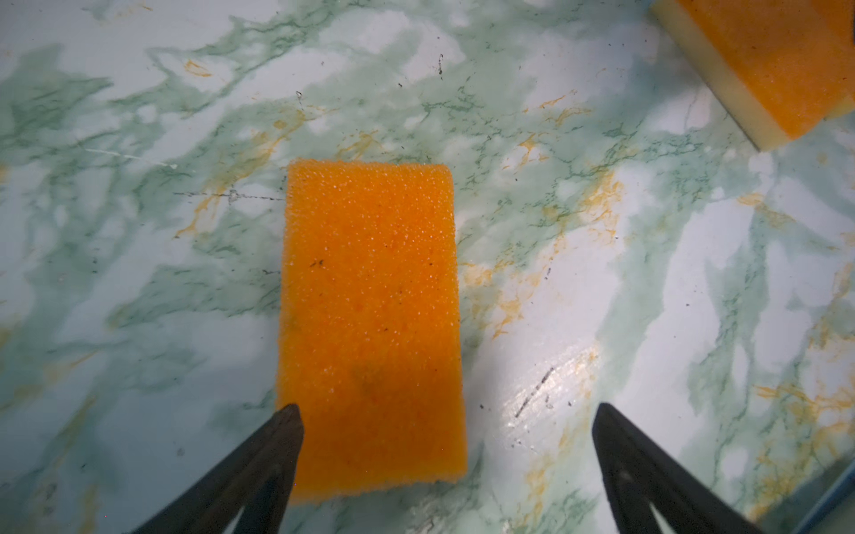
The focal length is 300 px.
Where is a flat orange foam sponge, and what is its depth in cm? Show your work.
Location: (370, 301)
Edge pixels: (279, 332), (459, 323)
Size in pixels = √((459 − 279)² + (332 − 323)²) = 180 px
True size ≈ 6.8 cm
Depth = focal length × true size / size in pixels = 300 × 6.8 / 180 = 11.3 cm
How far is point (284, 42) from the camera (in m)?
0.151
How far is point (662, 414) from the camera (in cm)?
14.7
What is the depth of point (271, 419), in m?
0.085
